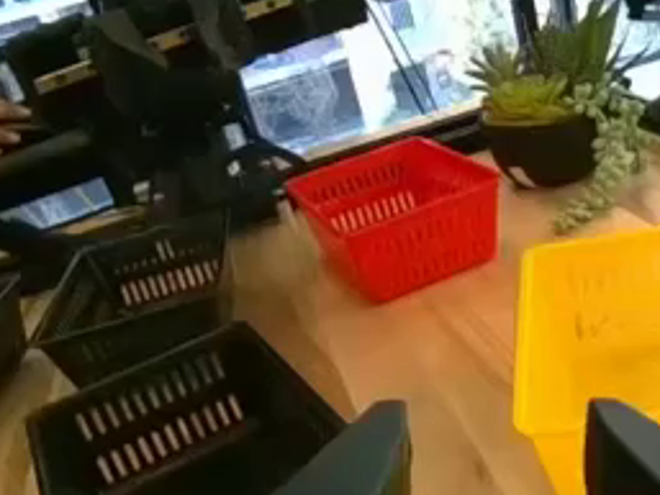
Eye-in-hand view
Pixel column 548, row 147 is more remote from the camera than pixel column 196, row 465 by 18.1 cm.
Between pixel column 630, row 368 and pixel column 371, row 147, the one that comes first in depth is pixel column 630, row 368.
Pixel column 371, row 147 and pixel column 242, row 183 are 14.5 cm apart.
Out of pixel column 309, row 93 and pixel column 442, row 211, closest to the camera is pixel column 442, row 211.
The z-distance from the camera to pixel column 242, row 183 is 72.8 cm.
